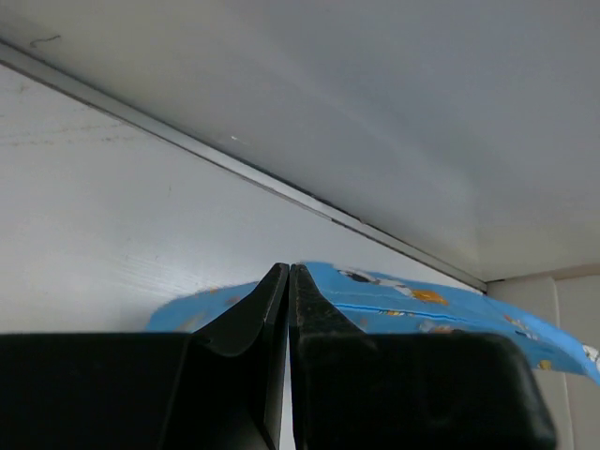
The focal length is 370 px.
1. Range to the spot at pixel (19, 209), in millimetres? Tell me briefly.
Looking through the camera, the spot at pixel (19, 209) is about 391 millimetres away.
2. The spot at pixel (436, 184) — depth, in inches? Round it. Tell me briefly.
Relative to the camera, the spot at pixel (436, 184) sits at a depth of 23 inches.
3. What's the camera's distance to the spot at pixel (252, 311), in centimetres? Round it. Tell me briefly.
The range from the camera to the spot at pixel (252, 311) is 9 centimetres.
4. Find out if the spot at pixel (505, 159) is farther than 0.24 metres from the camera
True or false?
True
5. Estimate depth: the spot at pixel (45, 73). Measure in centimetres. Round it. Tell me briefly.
In camera coordinates, the spot at pixel (45, 73) has a depth of 43 centimetres.
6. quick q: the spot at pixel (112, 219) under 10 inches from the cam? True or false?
False
